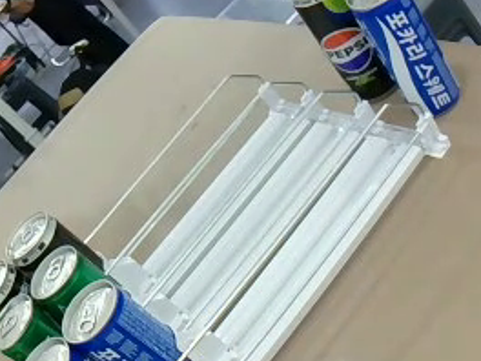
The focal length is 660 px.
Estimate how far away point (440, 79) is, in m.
0.537
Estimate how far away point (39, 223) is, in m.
0.590
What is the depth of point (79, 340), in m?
0.447
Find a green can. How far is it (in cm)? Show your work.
Location: (68, 270)
Edges: (38, 304), (86, 257)
Size in pixels = √((86 - 38)² + (304 - 257)²) = 67 px
True size ≈ 5.4 cm
Distance from the camera = focal length · true size / size in pixels = 660 · 5.4 / 67 = 53.2 cm
